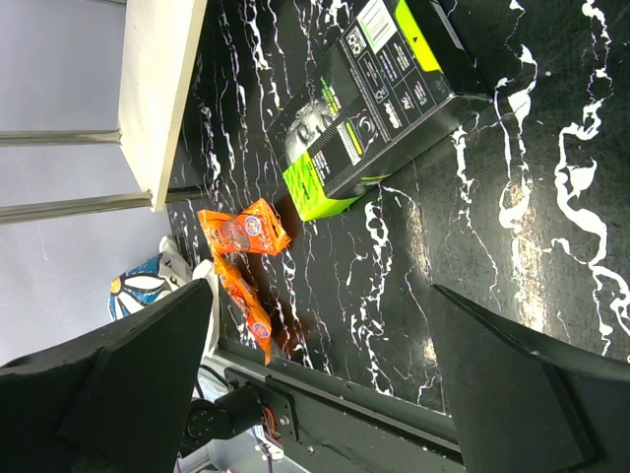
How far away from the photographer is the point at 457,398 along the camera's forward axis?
0.370 feet

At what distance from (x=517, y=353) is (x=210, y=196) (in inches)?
23.18

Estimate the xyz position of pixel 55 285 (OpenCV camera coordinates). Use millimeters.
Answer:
(-474, 80, 687)

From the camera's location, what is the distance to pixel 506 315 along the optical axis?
0.291 m

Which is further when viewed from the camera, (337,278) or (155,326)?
(337,278)

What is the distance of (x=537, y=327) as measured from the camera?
0.903 feet

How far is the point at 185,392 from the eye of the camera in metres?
0.120

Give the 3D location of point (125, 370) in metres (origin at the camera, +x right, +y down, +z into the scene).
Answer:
(-0.042, 0.028, 0.083)

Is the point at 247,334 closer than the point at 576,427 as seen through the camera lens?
No

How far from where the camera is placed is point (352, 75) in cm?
28.7

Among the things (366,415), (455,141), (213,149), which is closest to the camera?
(455,141)

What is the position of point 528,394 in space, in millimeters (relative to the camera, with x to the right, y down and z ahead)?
(41, 30, 74)

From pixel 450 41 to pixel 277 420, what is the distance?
0.536m

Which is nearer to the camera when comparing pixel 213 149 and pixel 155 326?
pixel 155 326

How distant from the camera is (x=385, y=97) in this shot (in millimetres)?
269

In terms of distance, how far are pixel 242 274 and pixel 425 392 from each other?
0.326m

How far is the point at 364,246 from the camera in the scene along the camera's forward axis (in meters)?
0.387

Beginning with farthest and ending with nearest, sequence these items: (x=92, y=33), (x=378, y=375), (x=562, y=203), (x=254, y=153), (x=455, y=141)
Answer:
(x=92, y=33)
(x=254, y=153)
(x=378, y=375)
(x=455, y=141)
(x=562, y=203)

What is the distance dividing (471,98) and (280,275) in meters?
0.333

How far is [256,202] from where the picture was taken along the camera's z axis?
477 mm

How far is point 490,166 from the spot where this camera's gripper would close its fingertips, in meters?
0.195

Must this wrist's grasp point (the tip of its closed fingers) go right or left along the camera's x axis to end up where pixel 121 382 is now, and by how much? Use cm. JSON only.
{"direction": "left", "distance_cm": 4.1}

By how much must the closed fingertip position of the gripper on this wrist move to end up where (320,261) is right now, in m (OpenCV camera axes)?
(0.004, 0.005, 0.294)

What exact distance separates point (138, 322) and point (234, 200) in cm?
47.6

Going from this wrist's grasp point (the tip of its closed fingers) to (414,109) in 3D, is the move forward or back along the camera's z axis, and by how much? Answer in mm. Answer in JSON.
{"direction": "forward", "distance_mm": 105}

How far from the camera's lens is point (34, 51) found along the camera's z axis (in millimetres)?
680

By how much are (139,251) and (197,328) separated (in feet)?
2.380
